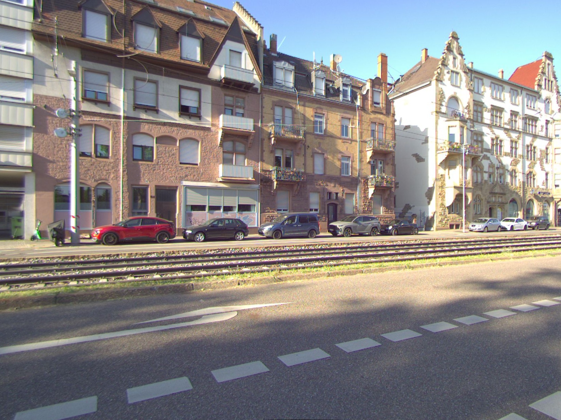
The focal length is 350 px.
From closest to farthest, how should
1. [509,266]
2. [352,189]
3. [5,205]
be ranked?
[509,266] → [352,189] → [5,205]

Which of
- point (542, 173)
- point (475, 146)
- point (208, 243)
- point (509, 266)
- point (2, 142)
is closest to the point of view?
point (509, 266)

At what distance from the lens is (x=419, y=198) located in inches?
1521

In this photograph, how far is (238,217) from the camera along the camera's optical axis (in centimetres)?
2738

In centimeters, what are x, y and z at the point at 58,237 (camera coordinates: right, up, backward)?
(-1160, -137, -1892)

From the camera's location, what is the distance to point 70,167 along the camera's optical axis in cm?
1952

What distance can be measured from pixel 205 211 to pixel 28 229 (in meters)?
10.5

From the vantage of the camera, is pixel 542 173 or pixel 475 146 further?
pixel 542 173

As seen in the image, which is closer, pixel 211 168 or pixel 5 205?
pixel 211 168

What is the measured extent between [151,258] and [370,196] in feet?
80.5

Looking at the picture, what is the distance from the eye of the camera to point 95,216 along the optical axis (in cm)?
2326

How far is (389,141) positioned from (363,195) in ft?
20.4

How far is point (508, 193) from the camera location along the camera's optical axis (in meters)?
44.0

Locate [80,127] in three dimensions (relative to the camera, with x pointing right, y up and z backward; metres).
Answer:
(-12.70, 5.06, -22.89)

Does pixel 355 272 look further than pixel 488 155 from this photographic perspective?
No

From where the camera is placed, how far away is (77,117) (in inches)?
892

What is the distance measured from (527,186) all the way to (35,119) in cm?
5430

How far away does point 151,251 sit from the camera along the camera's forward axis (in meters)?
13.6

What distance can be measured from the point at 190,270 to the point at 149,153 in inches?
676

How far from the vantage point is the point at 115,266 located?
10430 millimetres

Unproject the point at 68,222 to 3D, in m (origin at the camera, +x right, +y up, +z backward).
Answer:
(-11.43, -0.65, -19.50)

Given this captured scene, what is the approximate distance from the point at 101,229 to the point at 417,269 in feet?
54.8

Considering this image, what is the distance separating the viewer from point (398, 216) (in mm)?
41463
